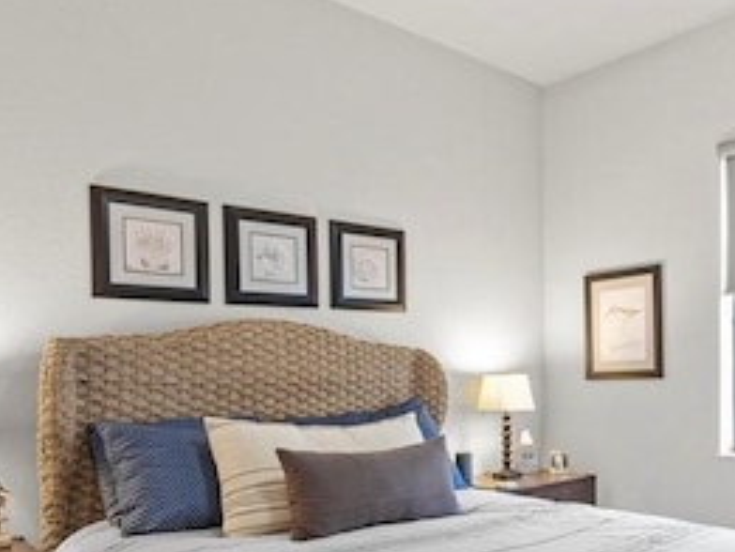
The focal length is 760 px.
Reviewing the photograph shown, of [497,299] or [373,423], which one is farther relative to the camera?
[497,299]

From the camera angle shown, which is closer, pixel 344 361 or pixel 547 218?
pixel 344 361

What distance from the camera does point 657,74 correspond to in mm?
3878

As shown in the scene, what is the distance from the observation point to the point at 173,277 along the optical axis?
3.31m

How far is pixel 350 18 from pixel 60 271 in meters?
1.78

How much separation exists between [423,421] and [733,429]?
1534 millimetres

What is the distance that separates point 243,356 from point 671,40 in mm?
2608

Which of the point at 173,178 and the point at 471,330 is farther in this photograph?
the point at 471,330

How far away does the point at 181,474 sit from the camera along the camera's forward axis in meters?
2.64

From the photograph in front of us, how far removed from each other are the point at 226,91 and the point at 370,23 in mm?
877

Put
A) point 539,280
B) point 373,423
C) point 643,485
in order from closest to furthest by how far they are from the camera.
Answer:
1. point 373,423
2. point 643,485
3. point 539,280

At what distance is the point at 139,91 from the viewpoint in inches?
131

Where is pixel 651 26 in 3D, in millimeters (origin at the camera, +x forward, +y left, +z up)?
(3731, -1420, 1227)

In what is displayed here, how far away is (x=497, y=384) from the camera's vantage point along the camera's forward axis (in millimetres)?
3824

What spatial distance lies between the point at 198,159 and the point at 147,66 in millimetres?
369

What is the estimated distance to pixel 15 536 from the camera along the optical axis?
2.80 metres

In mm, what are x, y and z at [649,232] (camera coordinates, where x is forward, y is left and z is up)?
(3828, -1481, 236)

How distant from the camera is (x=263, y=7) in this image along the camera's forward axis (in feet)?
12.0

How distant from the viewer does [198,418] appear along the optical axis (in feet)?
9.99

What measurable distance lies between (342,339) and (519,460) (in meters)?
1.28

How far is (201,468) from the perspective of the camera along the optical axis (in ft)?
8.79

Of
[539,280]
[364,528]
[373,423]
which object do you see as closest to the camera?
[364,528]

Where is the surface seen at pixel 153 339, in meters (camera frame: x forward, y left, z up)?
(3.11, 0.75, -0.26)
